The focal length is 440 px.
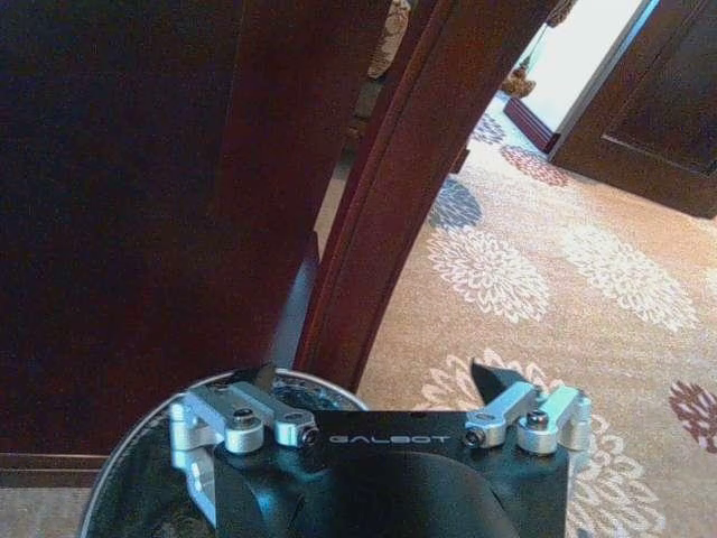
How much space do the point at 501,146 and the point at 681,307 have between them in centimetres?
91.4

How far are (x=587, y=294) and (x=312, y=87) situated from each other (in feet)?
3.092

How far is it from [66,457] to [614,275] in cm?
140.3

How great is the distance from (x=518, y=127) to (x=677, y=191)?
0.755 m

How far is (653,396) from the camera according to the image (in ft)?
3.091

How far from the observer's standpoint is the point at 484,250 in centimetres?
117.7

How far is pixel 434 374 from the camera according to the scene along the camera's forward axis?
0.796 meters

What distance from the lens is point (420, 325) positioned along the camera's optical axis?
0.878 m

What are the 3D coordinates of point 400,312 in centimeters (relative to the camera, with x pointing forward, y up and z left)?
(88.9, -8.2, -9.6)

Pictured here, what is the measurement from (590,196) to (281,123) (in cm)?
154.7

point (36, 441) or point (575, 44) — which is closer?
point (36, 441)

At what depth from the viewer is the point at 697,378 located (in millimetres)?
1043

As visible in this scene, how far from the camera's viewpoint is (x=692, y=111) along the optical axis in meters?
1.734

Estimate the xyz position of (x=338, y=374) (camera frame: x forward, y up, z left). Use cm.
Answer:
(48.7, -11.5, 1.6)

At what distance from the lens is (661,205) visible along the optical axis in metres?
2.003

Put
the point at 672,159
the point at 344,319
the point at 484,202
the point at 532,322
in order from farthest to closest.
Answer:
the point at 672,159 > the point at 484,202 > the point at 532,322 > the point at 344,319

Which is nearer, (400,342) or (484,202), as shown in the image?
(400,342)

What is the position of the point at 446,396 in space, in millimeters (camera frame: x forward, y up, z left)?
(769, -219, -164)

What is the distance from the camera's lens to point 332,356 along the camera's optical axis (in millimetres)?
468

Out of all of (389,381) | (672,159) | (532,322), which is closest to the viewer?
(389,381)

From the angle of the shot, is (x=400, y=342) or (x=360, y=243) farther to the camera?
(x=400, y=342)

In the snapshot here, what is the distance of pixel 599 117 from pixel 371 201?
1789 millimetres

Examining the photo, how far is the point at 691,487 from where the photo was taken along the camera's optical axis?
0.783 m
